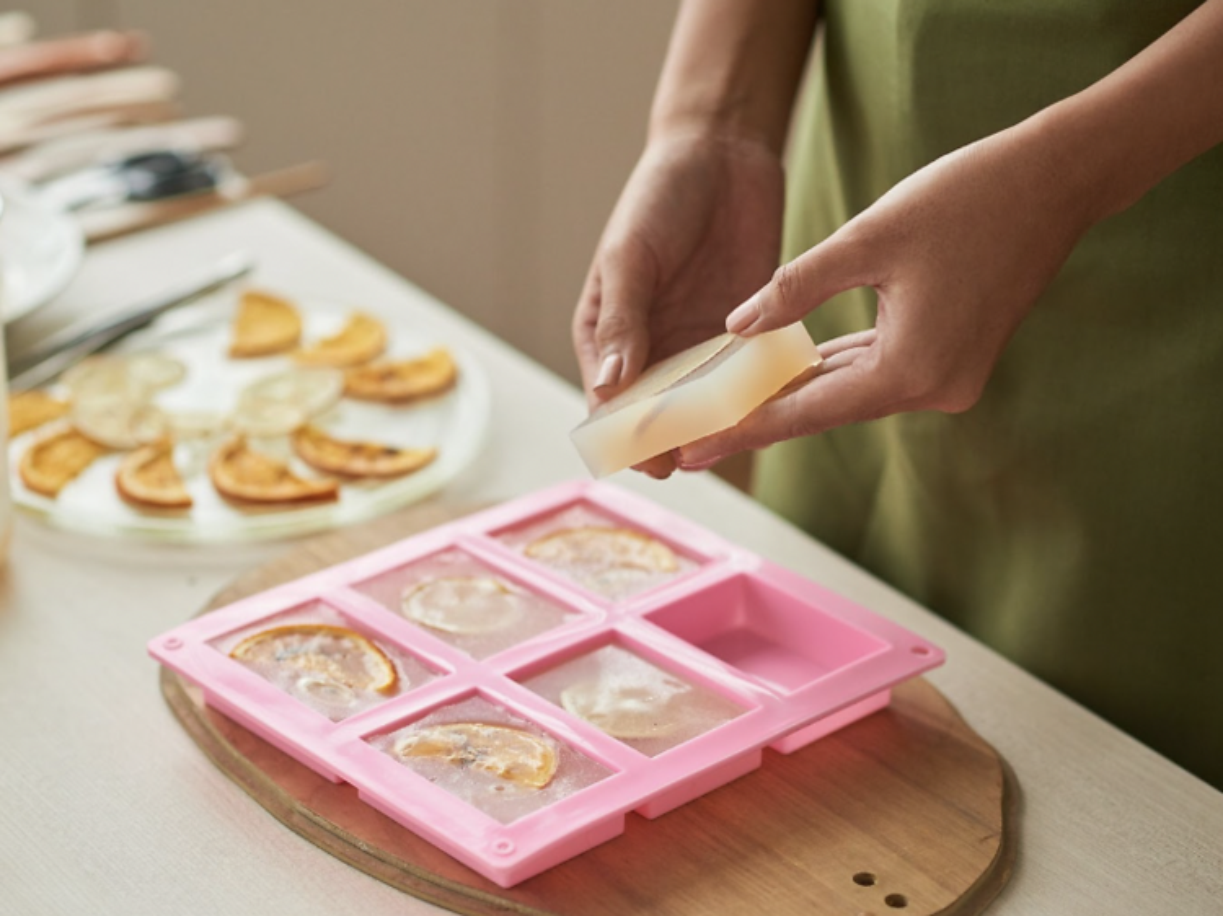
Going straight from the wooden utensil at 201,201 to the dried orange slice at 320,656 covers 543 millimetres.
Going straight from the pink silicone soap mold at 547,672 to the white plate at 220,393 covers 313 millimetres.
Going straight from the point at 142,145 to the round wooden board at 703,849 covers 751 millimetres.
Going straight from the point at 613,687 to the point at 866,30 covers 326 millimetres.
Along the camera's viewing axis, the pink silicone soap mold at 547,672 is 923 millimetres out.
